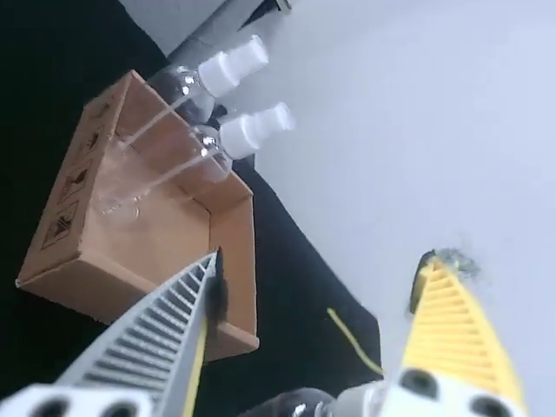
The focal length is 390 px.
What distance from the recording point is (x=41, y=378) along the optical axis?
0.205 metres

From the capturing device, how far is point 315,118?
1412 millimetres

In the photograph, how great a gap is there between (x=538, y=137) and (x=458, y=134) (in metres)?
0.183

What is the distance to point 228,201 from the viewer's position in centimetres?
41.4

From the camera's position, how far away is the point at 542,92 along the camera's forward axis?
0.959m

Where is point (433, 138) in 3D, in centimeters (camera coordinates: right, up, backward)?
(45.6, 18.4, -109.2)

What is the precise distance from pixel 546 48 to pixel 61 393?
127.5cm

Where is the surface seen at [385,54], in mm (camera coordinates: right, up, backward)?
(396, 510, -1336)

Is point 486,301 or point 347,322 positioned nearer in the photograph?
point 347,322

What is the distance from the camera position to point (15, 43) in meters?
0.276

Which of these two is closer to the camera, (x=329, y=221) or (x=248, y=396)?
(x=248, y=396)

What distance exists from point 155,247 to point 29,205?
0.107 meters

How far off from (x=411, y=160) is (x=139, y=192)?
37.26 inches

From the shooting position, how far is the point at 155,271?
314mm

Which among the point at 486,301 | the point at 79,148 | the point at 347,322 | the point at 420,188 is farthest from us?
the point at 420,188

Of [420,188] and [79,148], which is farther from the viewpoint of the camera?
[420,188]

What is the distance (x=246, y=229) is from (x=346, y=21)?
1394mm

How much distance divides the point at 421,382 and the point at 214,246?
32.1 cm

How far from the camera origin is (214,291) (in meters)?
0.113

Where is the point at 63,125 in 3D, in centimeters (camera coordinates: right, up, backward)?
(-14.8, 5.8, -28.6)

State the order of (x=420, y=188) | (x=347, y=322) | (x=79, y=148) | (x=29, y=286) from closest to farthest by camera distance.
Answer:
(x=29, y=286) < (x=79, y=148) < (x=347, y=322) < (x=420, y=188)

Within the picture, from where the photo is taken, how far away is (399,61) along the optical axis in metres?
1.284

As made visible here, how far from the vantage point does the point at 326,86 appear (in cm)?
145.1
